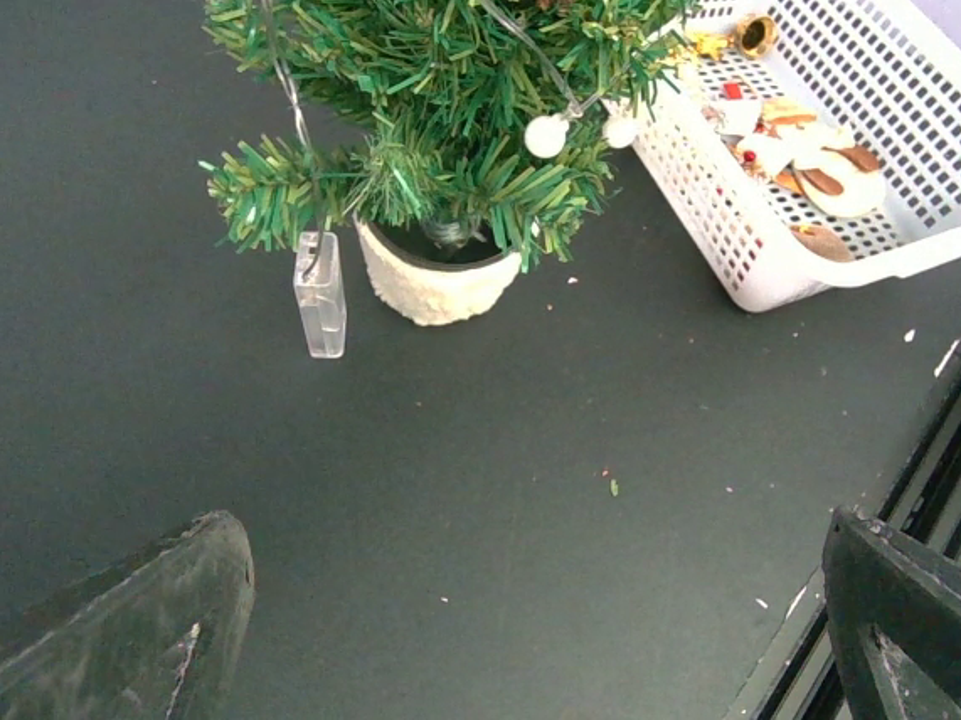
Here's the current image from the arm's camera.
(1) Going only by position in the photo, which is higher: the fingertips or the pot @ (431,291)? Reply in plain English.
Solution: The pot @ (431,291) is higher in the photo.
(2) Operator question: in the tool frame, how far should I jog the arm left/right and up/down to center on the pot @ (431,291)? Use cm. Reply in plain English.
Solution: The in-plane displacement from the gripper axis to the pot @ (431,291) amounts to 6.1 centimeters to the left and 6.7 centimeters down.
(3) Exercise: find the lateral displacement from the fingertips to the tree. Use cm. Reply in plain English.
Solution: The TCP must translate sideways to align with the tree, by 5.2 centimeters to the left.
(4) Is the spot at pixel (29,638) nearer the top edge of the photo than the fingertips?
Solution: No.
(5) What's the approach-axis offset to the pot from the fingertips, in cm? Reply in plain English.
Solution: Along where the gripper points, the separation between its tips and the pot is 25.3 centimeters.
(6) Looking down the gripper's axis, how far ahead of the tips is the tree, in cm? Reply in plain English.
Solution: The approach-axis offset between the TCP and the tree is 16.4 centimeters.
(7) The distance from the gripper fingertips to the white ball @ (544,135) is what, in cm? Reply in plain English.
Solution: Right now, the white ball @ (544,135) is 17.9 centimeters from the gripper tips.
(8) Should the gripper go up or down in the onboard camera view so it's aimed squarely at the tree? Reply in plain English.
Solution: For the fingers to point right at the tree, the wrist-cam view says move up.
